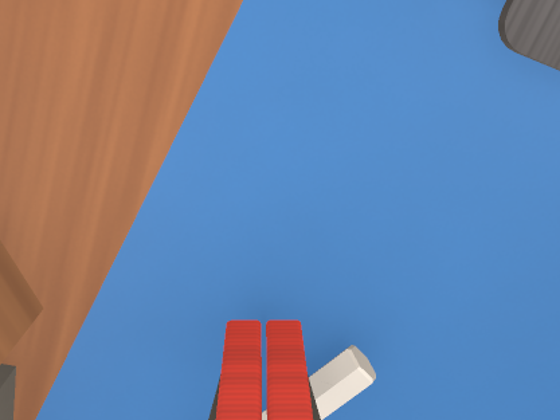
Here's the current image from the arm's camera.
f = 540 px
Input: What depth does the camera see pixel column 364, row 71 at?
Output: Looks like 10.1 cm.
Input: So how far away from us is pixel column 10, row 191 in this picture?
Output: I'd estimate 10.9 cm.
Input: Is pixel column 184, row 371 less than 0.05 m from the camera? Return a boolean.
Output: false
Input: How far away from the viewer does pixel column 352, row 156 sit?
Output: Its depth is about 10.7 cm.
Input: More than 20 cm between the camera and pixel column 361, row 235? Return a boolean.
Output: false
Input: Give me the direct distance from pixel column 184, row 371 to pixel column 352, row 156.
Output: Estimated: 6.1 cm.
